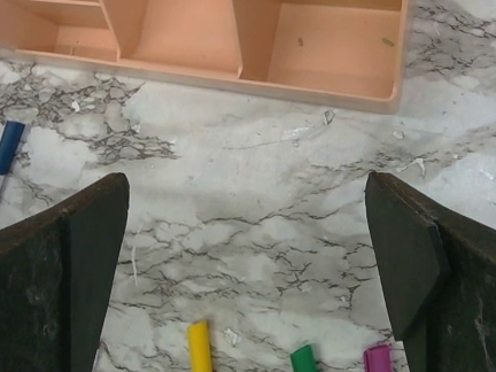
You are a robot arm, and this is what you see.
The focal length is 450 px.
Which horizontal direction in the image must a gripper holding the green cap at [302, 358] go to deliver it to the yellow cap at [200, 353], left or right?
=> Left.
Taking error as where the robot ended minus where it should be, in image x increasing rightward: if it should be at the blue cap at [14, 130] but ended at the green cap at [302, 358], is the error positive or negative?
=> Positive.
Viewing this photo upside down, on which side of the blue cap at [14, 130] does the yellow cap at [200, 353] appear: right or left?
=> Left.
